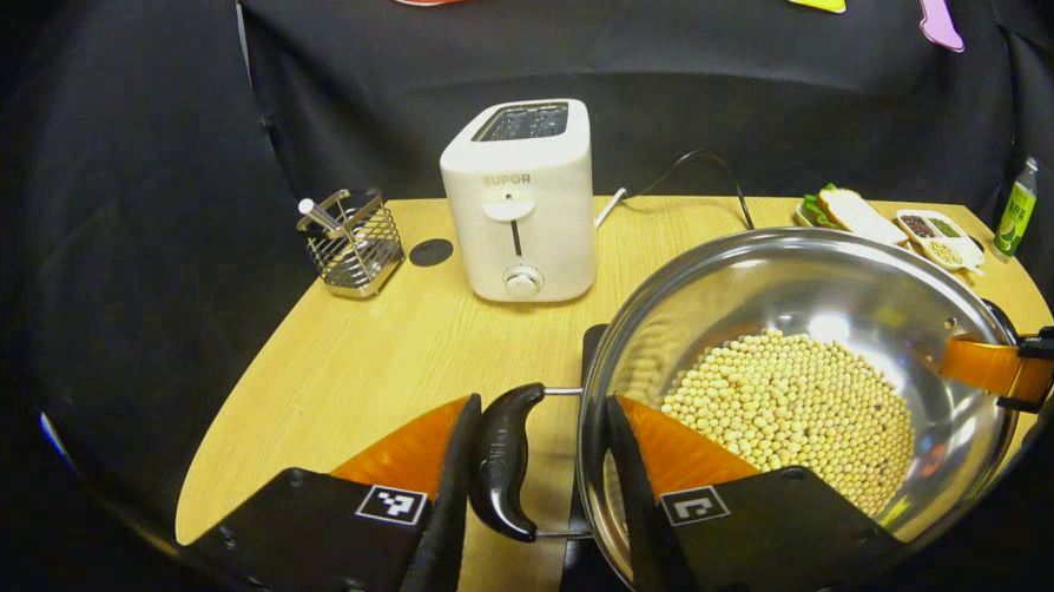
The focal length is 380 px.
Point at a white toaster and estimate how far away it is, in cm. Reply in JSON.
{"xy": [518, 178], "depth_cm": 25.6}
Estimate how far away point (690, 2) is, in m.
0.423
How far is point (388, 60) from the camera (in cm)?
46.5
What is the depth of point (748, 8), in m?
0.413
